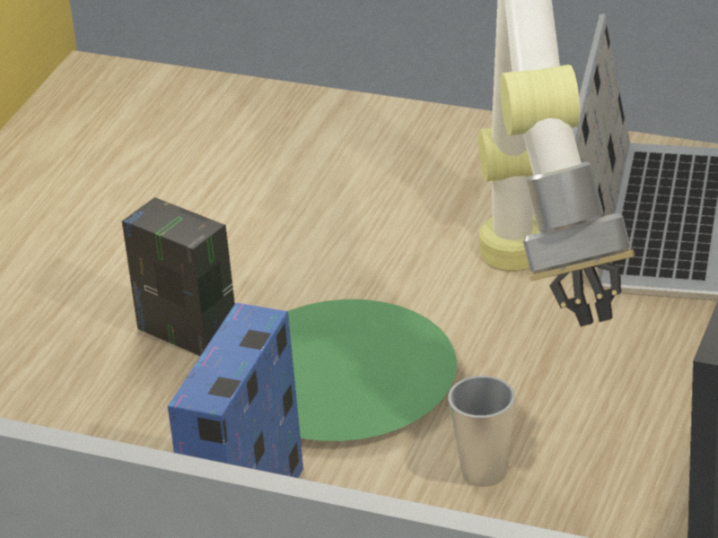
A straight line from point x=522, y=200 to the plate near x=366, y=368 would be 28 cm long.
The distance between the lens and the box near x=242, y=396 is 224 cm.
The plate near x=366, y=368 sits 258 cm from the camera.
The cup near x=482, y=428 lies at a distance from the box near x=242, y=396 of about 27 cm.
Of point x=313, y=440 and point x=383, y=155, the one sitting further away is point x=383, y=155.
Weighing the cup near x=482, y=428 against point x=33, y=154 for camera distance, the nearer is the cup near x=482, y=428.
